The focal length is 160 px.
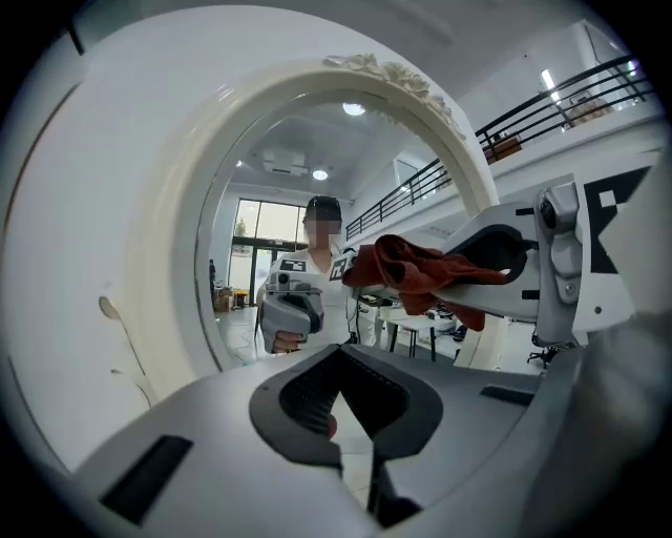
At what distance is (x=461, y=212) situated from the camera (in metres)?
2.24

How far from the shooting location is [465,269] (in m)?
0.10

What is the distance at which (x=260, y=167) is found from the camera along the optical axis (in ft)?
16.00

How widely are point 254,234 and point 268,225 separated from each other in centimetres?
68.1

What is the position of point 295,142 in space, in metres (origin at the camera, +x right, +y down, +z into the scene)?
(-1.262, -3.764, 3.990)

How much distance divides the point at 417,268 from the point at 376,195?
5681 mm

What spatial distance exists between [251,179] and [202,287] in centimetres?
712.1

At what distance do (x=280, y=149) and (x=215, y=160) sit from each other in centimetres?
576.9

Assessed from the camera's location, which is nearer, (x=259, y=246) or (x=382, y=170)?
(x=382, y=170)

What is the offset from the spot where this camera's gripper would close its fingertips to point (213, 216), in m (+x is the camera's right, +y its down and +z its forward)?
(-0.122, -0.100, 0.012)

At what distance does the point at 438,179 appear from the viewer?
2.74m

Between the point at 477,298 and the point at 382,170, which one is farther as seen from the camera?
the point at 382,170

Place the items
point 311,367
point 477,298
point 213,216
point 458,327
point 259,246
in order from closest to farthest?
1. point 311,367
2. point 477,298
3. point 213,216
4. point 458,327
5. point 259,246

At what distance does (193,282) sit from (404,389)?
15.2 centimetres

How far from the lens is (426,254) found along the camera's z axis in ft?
0.39

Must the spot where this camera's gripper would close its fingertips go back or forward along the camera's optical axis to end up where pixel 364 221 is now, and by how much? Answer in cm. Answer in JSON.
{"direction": "forward", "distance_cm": 554.8}

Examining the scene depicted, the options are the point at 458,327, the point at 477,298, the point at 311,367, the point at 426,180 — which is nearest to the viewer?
the point at 311,367

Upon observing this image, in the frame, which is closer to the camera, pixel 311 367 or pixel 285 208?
pixel 311 367

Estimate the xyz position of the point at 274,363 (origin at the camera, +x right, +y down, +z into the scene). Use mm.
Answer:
(-34, 52, 75)

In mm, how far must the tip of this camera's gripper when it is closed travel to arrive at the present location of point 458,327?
3177

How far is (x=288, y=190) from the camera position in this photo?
19.759ft

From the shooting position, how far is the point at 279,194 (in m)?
6.16

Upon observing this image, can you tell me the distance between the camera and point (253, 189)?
5784 millimetres

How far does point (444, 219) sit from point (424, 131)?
303.1 centimetres

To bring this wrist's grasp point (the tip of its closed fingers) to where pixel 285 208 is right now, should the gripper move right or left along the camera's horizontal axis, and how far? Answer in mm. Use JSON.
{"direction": "left", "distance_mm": 2276}

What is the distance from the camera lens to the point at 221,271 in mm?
5147

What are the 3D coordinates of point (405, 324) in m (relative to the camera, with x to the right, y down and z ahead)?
(0.911, 0.765, 1.955)
